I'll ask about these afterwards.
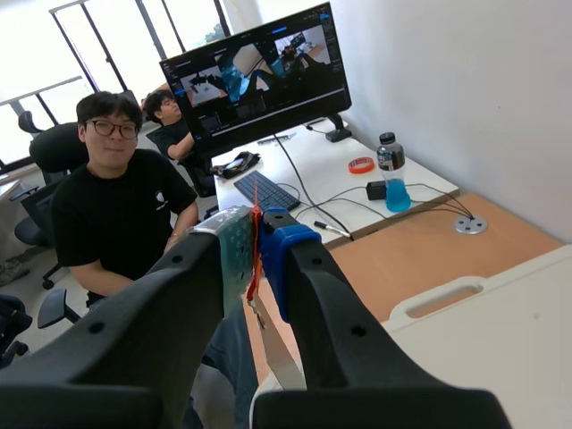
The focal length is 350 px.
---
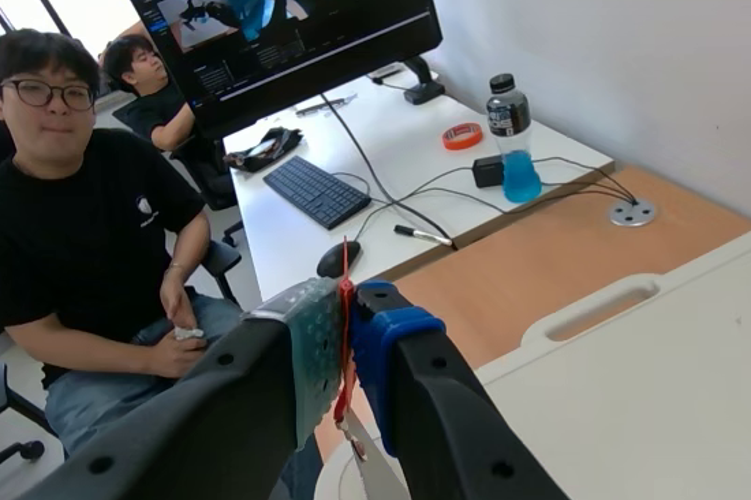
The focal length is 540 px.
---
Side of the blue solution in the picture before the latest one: right.
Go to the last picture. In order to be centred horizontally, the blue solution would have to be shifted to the left.
